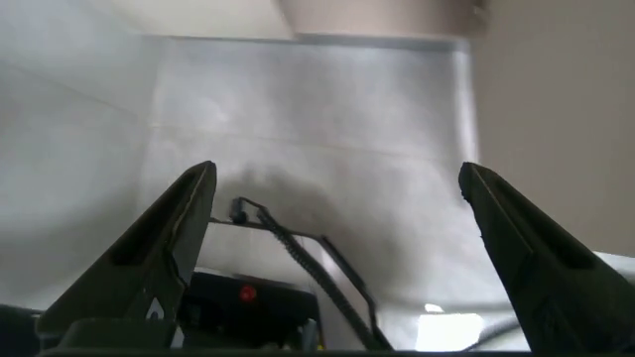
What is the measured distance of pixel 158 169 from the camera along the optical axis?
96.7cm

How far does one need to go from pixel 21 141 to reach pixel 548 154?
881 millimetres

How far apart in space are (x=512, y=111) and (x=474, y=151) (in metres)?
0.309

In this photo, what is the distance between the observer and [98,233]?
0.830 m

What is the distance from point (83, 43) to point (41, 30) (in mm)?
88

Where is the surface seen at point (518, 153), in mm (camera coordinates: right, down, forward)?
(282, -35, 450)

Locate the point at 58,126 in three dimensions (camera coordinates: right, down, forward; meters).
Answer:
(-0.550, -0.111, 0.690)

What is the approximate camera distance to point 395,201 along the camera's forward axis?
0.788 m

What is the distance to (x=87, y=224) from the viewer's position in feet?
2.615

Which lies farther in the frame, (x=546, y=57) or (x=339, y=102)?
(x=339, y=102)

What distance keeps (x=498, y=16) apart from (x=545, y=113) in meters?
0.194

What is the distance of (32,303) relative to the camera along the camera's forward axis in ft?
2.299

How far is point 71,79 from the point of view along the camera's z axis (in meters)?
0.702

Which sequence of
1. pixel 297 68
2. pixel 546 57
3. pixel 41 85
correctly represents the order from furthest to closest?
pixel 297 68 → pixel 41 85 → pixel 546 57

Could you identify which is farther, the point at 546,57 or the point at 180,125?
the point at 180,125

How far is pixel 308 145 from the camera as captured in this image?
0.855m

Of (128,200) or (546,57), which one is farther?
(128,200)

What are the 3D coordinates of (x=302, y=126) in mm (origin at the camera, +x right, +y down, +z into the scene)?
(-37, -138, 866)

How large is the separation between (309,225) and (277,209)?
0.095m

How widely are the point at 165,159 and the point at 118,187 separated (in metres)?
0.151

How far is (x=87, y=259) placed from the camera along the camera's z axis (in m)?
0.812

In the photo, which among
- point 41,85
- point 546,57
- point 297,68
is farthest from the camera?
point 297,68

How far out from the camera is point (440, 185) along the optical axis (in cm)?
76.9
